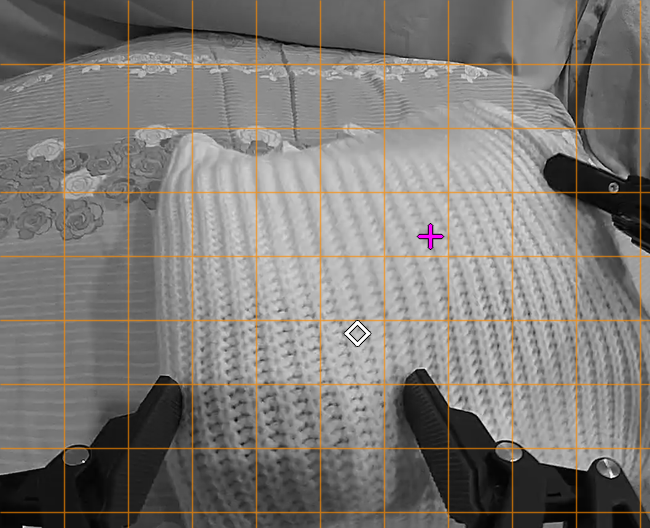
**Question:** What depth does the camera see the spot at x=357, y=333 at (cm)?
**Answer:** 12.8 cm

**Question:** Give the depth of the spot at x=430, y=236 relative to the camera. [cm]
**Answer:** 14.9 cm

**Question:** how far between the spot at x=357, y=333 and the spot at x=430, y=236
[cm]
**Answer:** 5.1 cm

